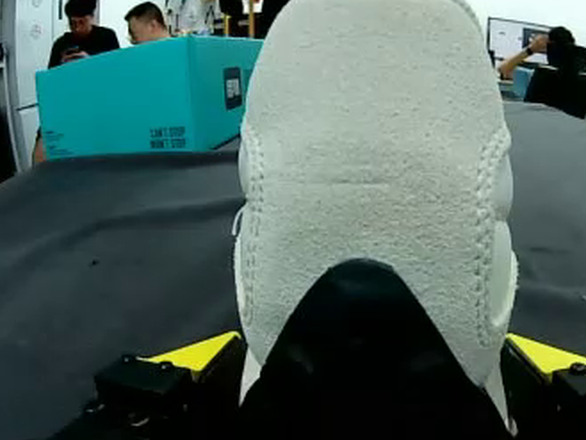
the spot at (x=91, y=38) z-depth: 197 cm
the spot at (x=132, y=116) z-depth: 42 cm
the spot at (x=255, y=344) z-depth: 8 cm
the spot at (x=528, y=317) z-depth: 14 cm
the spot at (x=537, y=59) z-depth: 237 cm
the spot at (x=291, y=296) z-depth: 7 cm
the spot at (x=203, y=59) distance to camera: 41 cm
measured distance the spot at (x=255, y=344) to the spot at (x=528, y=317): 12 cm
